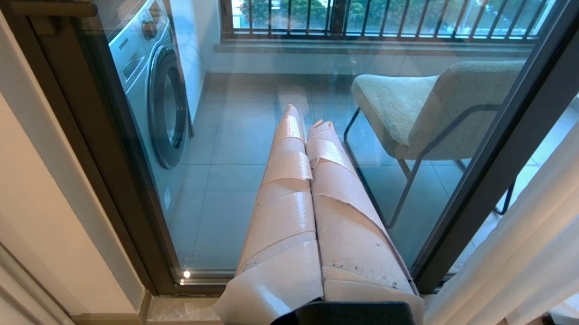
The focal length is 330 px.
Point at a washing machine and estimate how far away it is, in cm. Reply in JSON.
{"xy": [143, 47], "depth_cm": 58.5}
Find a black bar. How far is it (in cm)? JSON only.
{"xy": [523, 3], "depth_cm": 54.0}
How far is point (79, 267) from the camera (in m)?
0.842
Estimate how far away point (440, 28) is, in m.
0.569
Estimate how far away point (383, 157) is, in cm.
77.6
